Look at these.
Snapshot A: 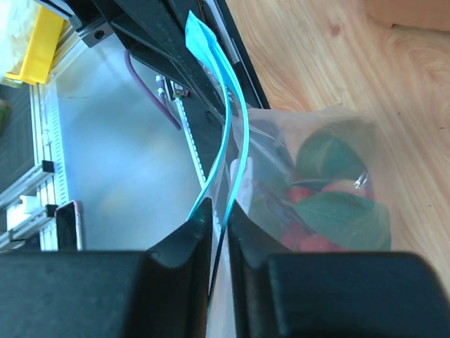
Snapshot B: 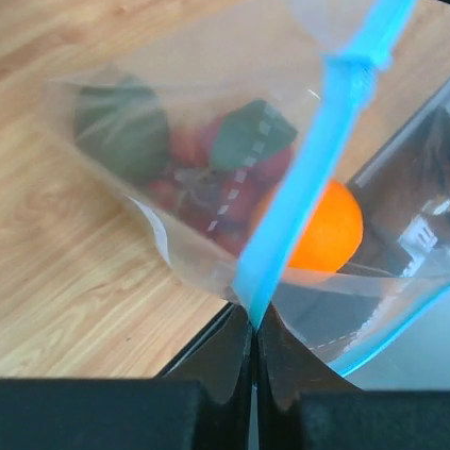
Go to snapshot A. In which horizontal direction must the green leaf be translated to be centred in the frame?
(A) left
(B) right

(A)

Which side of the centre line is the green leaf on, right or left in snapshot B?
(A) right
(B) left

(B)

